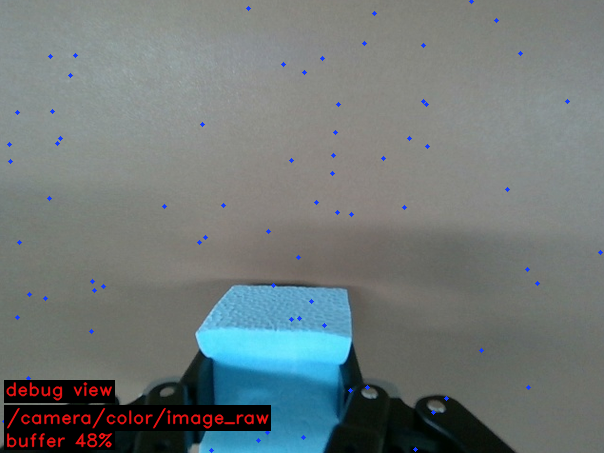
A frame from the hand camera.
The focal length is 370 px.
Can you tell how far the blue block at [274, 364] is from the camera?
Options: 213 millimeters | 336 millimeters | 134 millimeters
134 millimeters
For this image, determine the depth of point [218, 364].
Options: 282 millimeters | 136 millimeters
136 millimeters
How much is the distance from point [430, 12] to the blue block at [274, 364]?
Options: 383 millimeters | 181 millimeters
181 millimeters
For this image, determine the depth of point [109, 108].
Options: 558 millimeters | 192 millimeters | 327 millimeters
192 millimeters
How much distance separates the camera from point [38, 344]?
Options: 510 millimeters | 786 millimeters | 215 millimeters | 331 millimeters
215 millimeters
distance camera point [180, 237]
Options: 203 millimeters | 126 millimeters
203 millimeters
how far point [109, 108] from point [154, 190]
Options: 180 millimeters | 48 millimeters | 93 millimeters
48 millimeters
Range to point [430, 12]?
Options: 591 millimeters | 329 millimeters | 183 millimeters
183 millimeters
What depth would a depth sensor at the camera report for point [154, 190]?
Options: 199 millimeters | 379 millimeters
199 millimeters
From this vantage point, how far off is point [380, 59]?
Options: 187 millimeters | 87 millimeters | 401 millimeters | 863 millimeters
187 millimeters
